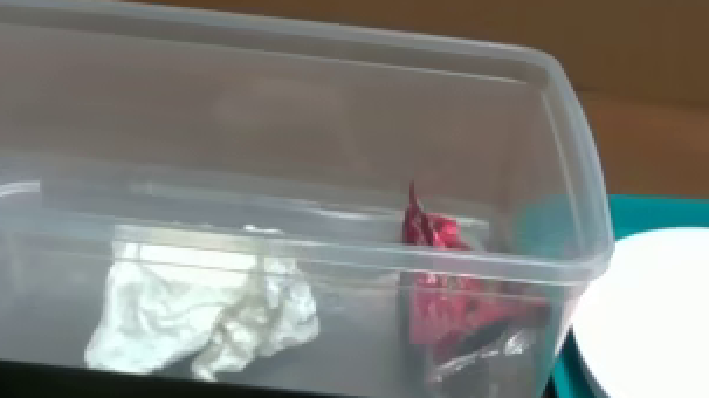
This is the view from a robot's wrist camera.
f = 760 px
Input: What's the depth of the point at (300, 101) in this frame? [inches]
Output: That's 15.7 inches.
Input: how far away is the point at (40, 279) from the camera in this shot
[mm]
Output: Somewhere near 256 millimetres.
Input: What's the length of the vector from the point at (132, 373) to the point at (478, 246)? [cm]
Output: About 19.9 centimetres apart.
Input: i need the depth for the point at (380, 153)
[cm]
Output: I'd estimate 40.7 centimetres.
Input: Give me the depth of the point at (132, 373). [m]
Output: About 0.260 metres from the camera.
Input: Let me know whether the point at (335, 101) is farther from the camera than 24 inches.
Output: No.
